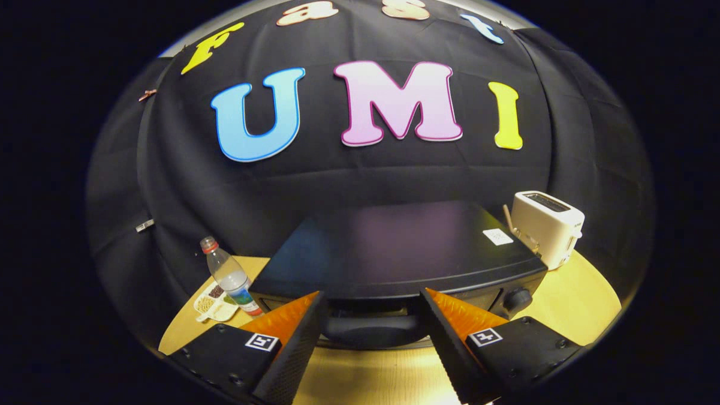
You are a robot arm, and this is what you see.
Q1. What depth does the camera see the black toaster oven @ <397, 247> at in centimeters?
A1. about 20.1 cm

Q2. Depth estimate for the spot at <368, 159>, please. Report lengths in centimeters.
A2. about 53.5 cm

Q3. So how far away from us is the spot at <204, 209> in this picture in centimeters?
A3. about 56.1 cm

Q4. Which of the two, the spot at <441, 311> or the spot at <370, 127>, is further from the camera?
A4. the spot at <370, 127>

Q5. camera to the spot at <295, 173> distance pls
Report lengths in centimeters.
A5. about 53.5 cm

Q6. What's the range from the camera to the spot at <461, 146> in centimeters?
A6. about 52.8 cm

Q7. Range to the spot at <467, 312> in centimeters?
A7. about 8.4 cm

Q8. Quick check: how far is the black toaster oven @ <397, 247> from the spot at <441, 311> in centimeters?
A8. about 11.0 cm

